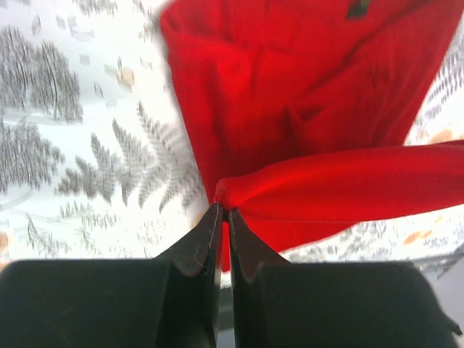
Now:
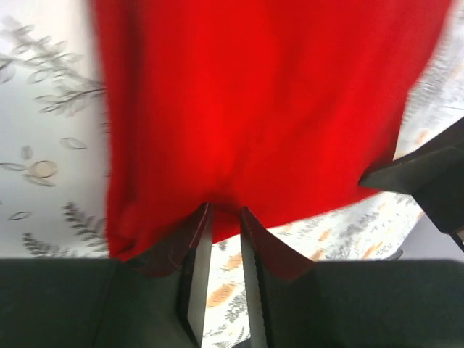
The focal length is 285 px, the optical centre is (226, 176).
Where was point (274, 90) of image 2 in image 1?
[291, 40]
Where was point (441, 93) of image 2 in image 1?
out of view
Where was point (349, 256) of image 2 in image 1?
[385, 234]
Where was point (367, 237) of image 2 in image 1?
[409, 219]
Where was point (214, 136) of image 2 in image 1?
[240, 71]
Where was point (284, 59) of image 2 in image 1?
[299, 15]
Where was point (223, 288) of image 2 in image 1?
hidden
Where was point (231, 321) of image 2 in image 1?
hidden
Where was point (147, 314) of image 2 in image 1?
on the gripper
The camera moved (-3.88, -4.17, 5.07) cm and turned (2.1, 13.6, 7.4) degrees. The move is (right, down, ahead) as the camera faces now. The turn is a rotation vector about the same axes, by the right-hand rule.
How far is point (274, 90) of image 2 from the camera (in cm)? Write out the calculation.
Match in image 1: (291, 40)
Lens distortion: small
With the camera's turn undone = (291, 40) rotated by (-2.1, -13.6, -7.4) degrees = (205, 52)
Disparity in x = 205 - 274 = -69 px
Pixels from centre = 205 - 226 = -21 px
Depth = (focal length * move right - pixels from centre * move ahead) / disparity = (285 * (-3.88) - (-21) * 5.07) / (-69) = (-1105.8 - (-106.47)) / (-69) = -999.33 / (-69) = 14.5 cm
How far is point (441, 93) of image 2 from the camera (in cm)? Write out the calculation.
Match in image 1: out of view, so can't triangulate
Depth by eye ≈ 30.8 cm
